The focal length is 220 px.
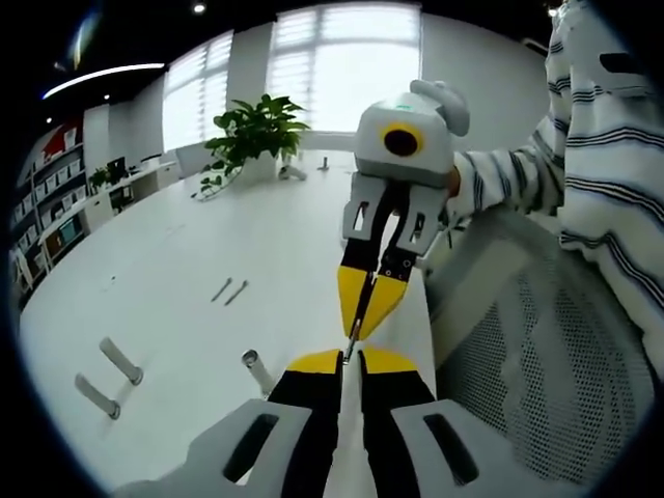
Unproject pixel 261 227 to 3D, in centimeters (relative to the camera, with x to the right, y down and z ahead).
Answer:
(-18.8, -5.9, 45.7)

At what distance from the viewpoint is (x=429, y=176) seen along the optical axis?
0.149 meters

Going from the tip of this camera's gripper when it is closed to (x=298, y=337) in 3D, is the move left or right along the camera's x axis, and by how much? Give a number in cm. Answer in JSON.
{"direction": "left", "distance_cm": 5.9}

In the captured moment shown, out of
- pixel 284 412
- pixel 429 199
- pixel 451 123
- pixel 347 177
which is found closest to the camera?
pixel 284 412

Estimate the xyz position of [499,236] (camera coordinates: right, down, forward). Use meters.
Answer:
(0.192, -0.023, 0.231)

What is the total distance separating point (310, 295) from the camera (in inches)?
11.52

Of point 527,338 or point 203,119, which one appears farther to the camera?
point 203,119

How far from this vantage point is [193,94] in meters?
2.115

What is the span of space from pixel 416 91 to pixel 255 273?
0.316 metres

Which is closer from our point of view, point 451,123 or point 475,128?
point 451,123

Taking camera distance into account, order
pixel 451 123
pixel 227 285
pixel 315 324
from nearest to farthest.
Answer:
pixel 451 123
pixel 315 324
pixel 227 285

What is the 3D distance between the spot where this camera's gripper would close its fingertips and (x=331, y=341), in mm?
124

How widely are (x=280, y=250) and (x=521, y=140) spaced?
2.778 metres

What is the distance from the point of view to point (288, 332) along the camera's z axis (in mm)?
237

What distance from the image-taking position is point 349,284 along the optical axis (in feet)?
0.481

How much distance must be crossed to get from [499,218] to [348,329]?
23.6cm

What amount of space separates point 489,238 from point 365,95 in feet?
7.773

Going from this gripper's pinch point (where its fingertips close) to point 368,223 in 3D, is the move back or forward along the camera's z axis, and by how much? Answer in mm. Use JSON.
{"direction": "forward", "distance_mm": 45}

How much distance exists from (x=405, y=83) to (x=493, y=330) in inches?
98.78

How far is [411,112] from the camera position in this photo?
0.111 m

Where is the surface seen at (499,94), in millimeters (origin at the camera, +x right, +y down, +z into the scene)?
(1659, -1744, 1490)

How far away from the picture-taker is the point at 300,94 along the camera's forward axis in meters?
1.997

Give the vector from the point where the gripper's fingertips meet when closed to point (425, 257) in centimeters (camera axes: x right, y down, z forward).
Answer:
(5.1, -5.6, 3.2)

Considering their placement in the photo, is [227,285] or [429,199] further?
[227,285]

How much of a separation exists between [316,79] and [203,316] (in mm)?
2619

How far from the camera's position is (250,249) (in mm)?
379

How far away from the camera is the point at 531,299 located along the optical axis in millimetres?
159
